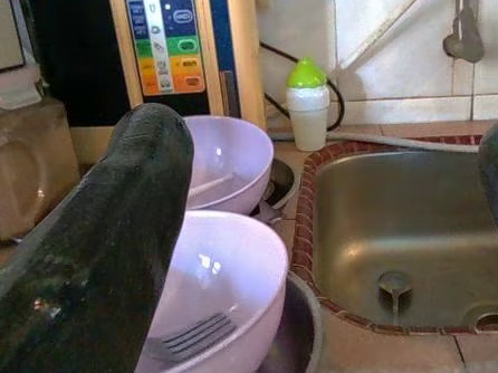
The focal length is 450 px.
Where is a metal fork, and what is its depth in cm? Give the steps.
Position in the image: (181, 345)
Opposite edges: (150, 355), (235, 324)
Size in the image = sqrt((235 - 150)^2 + (355 - 324)^2) = 90 px
Actual size ≈ 4.7 cm
Depth = focal length * actual size / size in the image = 450 * 4.7 / 90 = 23.5 cm
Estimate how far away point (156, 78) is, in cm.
47.7
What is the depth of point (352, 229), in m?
0.582
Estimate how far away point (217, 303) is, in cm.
26.1
